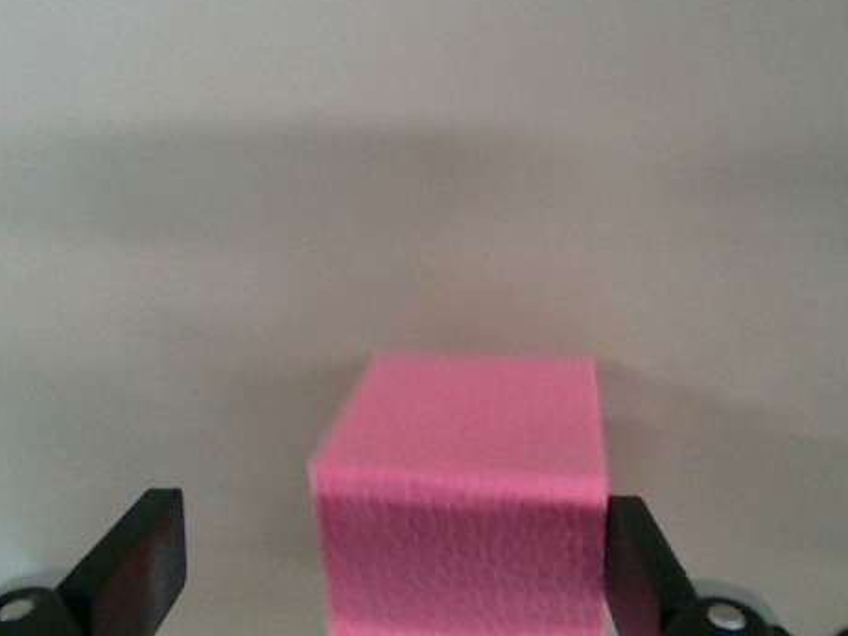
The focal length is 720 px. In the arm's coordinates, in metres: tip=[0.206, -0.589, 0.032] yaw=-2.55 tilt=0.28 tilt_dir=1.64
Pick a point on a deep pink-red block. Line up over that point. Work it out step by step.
Deep pink-red block: at (463, 520)
Going straight down, the gripper lands at: (395, 530)
Offset right in the picture: about 0.018 m
Offset up in the picture: about 0.017 m
Picture right, in the arm's axes = (cos(yaw), sin(yaw)) = (cos(-2.55), sin(-2.55)) = (-0.830, -0.558)
Picture up, in the arm's axes = (-sin(yaw), cos(yaw)) = (0.558, -0.830)
Move = offset right * picture right + offset up * picture up = 0.018 * (-0.830, -0.558) + 0.017 * (0.558, -0.830) = (-0.005, -0.024) m
Goal = tip + move = (0.206, -0.589) + (-0.005, -0.024) = (0.201, -0.613) m
Distance to move = sqrt((-0.005)^2 + (-0.024)^2) = 0.025 m
Lined up before moving (within 0.02 m)? 0.025 >= 0.02, so no
